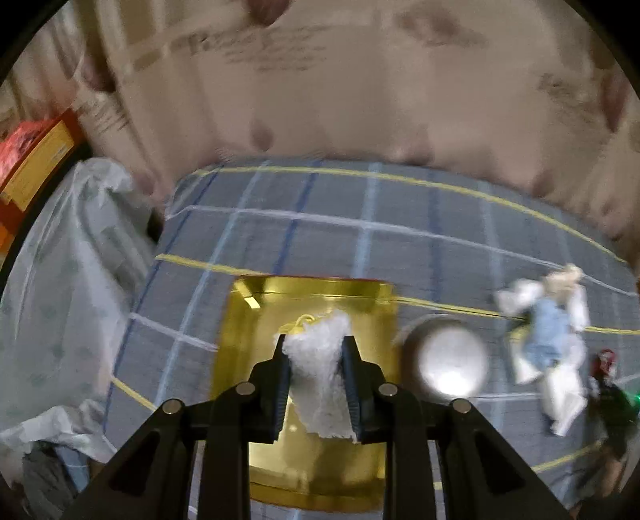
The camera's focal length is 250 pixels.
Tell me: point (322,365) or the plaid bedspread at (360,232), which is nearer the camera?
point (322,365)
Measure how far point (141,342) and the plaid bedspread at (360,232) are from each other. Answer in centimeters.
35.3 cm
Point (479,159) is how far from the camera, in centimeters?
32.4 cm
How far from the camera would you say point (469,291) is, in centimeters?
27.8 cm
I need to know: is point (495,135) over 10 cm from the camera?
yes
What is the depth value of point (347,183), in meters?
0.381 m
